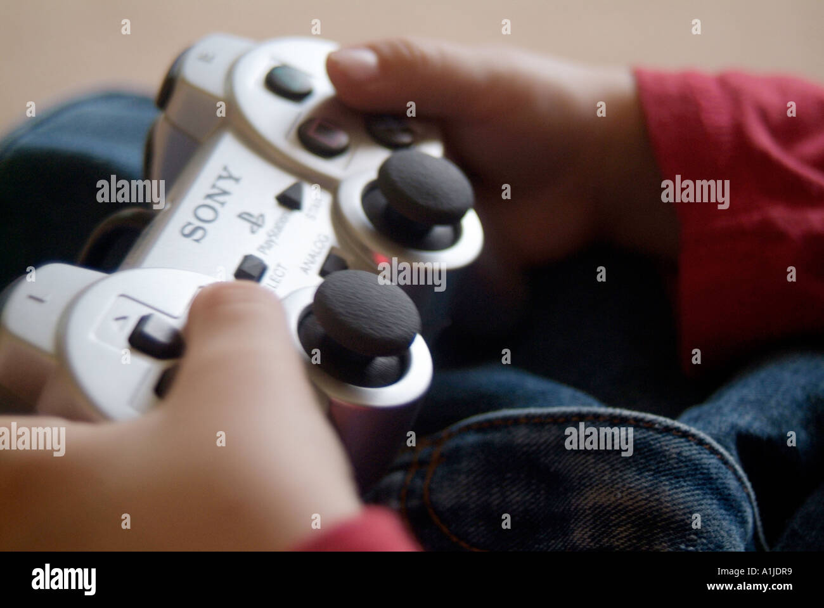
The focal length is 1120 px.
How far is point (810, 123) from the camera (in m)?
0.266
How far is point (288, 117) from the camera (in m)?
0.239
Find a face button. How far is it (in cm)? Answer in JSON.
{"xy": [156, 338], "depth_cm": 19.4}
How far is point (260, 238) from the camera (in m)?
0.218
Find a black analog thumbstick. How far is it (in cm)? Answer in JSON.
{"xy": [366, 314], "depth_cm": 20.0}
